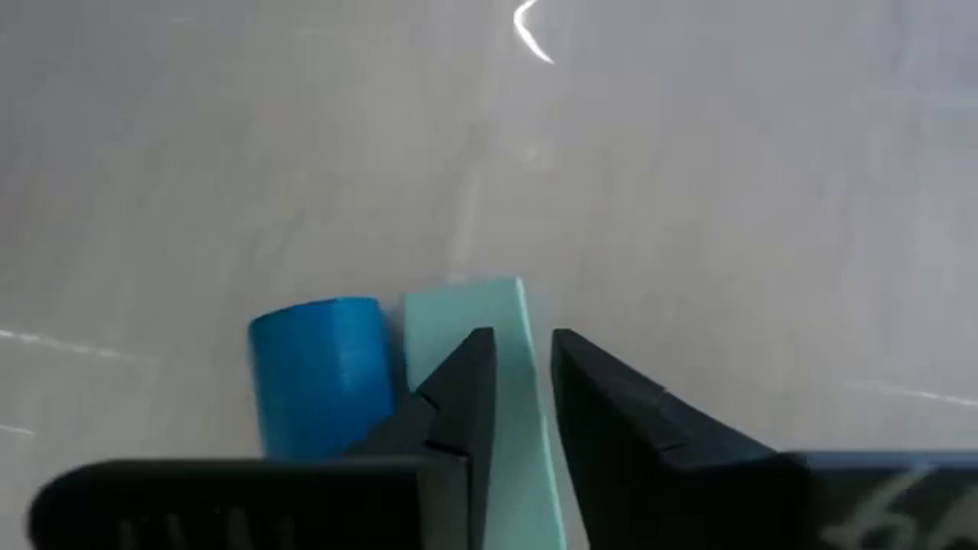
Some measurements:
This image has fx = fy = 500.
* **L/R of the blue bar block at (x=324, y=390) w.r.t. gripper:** left
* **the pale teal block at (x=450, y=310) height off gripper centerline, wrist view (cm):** up: 1.0
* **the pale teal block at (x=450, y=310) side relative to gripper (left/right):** left
